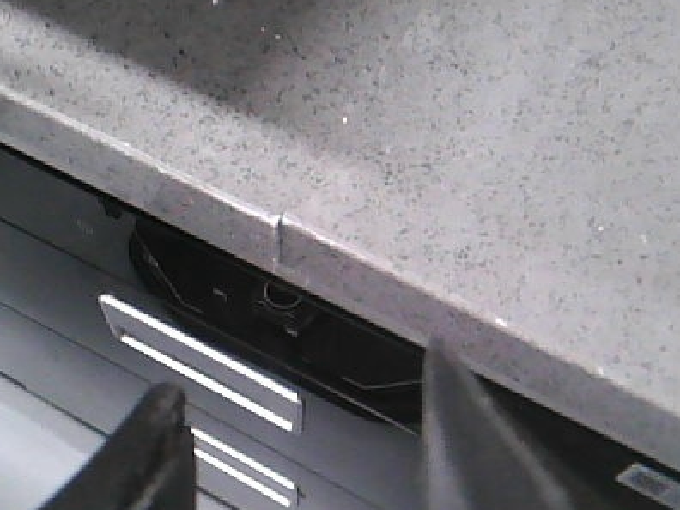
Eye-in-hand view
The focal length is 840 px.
Relative to the camera, the spot at pixel column 514, row 490 sits at a depth of 8.5 centimetres.
The z-distance from the camera to the spot at pixel column 540, row 378 is 34.2 centimetres.
Subtracting the depth of the spot at pixel column 340, row 86 from that of the spot at pixel column 31, row 491 gives 75.0 centimetres.
Looking through the camera, the spot at pixel column 299, row 24 is about 39.3 centimetres away.
The camera is separated from the spot at pixel column 471, row 333 by 34.0 centimetres.
The straight-line distance between the spot at pixel column 340, row 86 and the spot at pixel column 351, row 165 is 4.3 centimetres.
